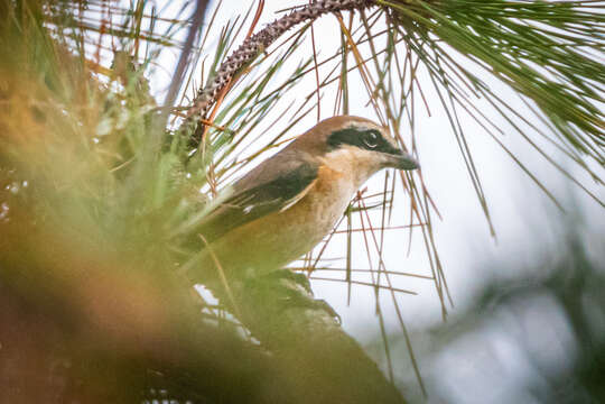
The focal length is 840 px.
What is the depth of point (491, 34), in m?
0.30
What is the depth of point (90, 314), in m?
0.23
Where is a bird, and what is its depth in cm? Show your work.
Pixel: (294, 199)
Edges: (188, 275), (385, 129)
Span in pixels = sqrt((385 - 188)**2 + (275 - 129)**2) = 245 px
Real span ~ 9.6 cm
Distance = focal length * real span / span in pixels = 840 * 9.6 / 245 = 32.9 cm
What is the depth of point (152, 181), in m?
0.23
